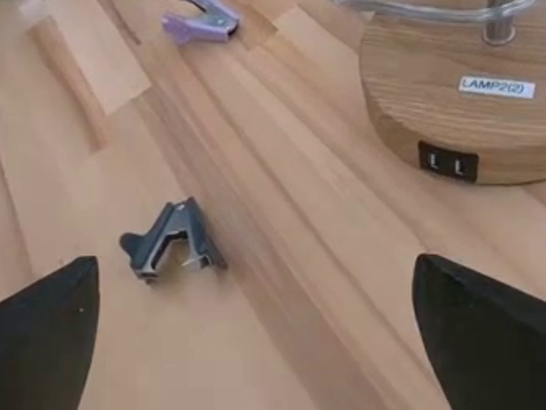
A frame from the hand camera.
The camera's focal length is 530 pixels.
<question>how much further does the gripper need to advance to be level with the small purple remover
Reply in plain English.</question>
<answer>Roughly 315 millimeters.</answer>
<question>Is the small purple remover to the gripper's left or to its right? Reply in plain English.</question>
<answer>Going by the photo, left.</answer>
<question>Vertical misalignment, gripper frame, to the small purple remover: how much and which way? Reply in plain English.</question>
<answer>Jog 28 millimeters up.</answer>
